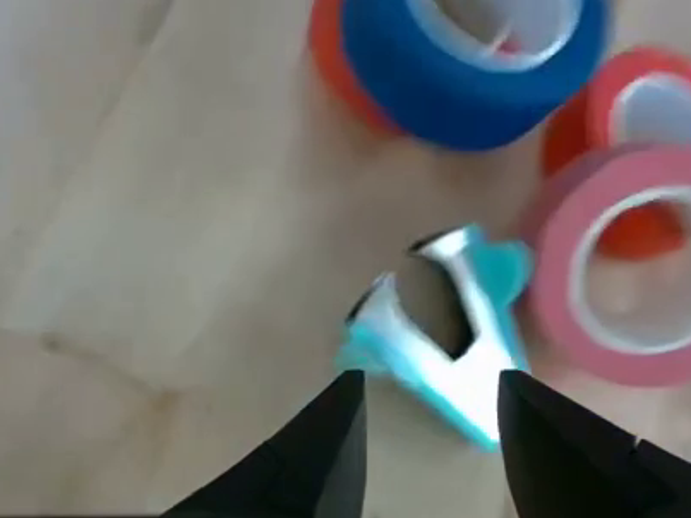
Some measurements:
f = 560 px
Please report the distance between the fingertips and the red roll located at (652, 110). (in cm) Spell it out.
Twelve centimetres
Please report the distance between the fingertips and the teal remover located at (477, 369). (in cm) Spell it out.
Three centimetres
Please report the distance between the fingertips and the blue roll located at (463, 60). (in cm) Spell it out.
Seven centimetres
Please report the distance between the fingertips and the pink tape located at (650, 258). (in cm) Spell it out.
Eleven centimetres
